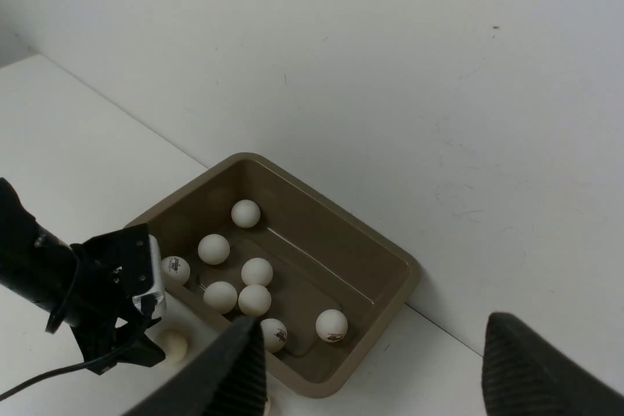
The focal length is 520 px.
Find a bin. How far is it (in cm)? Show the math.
Pixel: (407, 271)
Edge pixels: (176, 190), (376, 341)
Size in pixels = √((376 − 176)² + (341 − 190)²) = 251 px
Physical size ≈ 31.2 cm
Distance = focal length × physical size / size in pixels = 520 × 31.2 / 251 = 64.6 cm
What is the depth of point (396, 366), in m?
0.663
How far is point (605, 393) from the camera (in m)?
0.084
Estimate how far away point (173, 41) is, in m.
0.699
